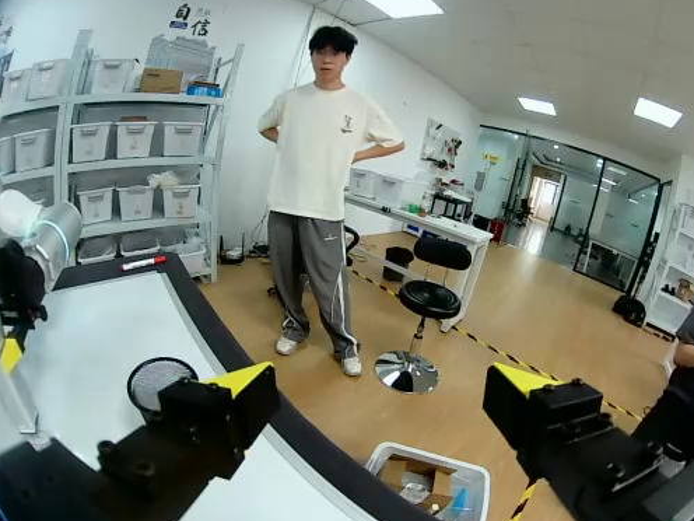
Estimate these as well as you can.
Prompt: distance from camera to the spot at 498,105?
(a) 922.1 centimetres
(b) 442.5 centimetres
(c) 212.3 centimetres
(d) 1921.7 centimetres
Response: (b)

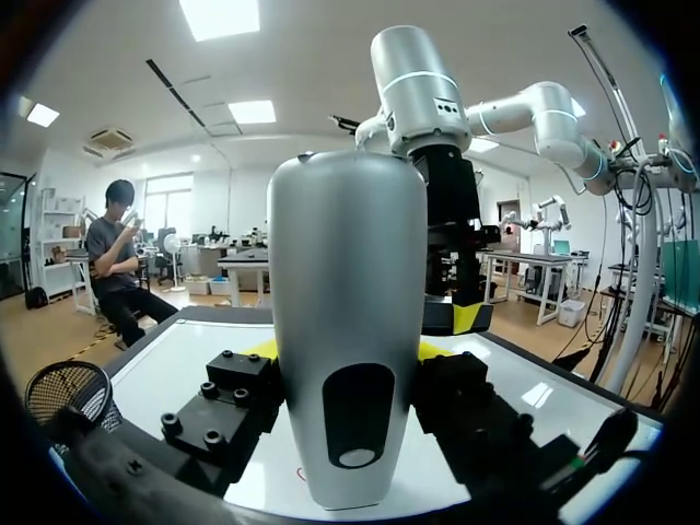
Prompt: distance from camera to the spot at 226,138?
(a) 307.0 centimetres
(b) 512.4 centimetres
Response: (a)

